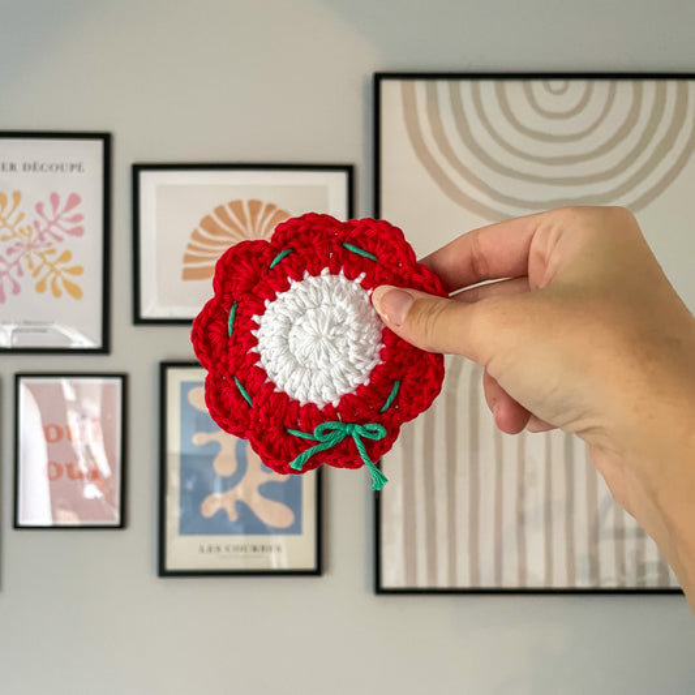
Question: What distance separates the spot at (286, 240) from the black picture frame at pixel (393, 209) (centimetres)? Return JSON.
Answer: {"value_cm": 43.4}

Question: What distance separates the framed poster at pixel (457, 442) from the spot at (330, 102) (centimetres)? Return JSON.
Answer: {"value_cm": 50.2}

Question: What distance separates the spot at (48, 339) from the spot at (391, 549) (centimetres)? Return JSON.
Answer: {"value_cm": 55.5}

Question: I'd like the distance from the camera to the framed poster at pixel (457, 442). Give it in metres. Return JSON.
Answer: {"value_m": 1.371}

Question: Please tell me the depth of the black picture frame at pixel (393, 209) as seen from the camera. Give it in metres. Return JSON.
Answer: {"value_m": 1.371}

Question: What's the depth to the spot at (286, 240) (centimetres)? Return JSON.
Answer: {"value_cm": 96.3}

